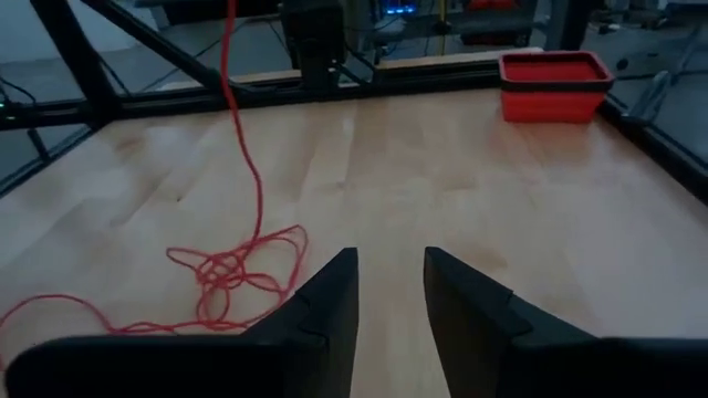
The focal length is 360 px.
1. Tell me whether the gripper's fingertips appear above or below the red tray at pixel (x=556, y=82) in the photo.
below
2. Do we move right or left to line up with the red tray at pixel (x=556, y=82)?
right
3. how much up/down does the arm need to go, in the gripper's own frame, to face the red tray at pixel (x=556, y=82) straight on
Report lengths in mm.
up: 40 millimetres
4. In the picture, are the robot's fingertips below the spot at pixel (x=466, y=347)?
no
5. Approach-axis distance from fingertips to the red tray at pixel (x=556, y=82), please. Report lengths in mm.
311 millimetres
